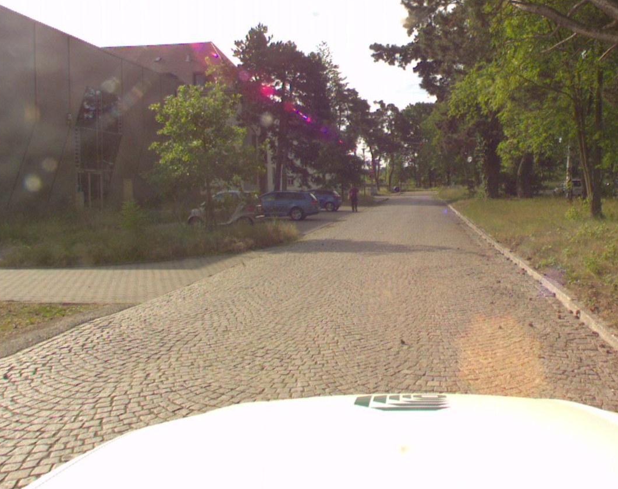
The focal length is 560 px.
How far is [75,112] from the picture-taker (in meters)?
33.0

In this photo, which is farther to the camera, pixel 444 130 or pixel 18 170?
pixel 444 130

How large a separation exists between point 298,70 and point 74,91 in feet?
105

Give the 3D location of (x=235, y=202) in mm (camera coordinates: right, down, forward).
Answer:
(-2206, -1385, 18815)

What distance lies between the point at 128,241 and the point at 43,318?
6345 millimetres

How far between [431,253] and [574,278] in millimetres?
4809

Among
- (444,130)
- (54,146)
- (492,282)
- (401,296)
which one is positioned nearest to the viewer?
(401,296)

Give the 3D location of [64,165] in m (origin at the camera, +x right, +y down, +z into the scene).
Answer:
(-12.77, -4.35, 32.43)

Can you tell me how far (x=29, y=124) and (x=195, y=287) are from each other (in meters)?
24.1

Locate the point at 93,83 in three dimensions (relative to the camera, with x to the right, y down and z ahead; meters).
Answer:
(-12.29, -9.39, 34.45)

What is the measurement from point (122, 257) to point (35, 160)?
19350mm

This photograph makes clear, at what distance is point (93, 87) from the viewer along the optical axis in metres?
34.8

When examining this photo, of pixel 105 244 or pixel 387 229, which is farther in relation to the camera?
pixel 387 229

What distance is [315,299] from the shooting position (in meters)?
7.96

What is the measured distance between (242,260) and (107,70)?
91.3 ft

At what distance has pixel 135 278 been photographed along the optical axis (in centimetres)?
1093

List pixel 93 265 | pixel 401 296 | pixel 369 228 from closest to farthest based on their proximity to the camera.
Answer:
pixel 401 296 → pixel 93 265 → pixel 369 228

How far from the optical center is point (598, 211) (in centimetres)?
1540

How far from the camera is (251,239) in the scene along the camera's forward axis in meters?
15.7

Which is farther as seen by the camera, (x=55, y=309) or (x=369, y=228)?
(x=369, y=228)

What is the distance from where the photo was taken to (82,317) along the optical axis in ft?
24.9

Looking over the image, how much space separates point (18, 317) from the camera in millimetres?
8241

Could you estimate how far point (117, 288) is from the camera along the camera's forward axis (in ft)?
32.5
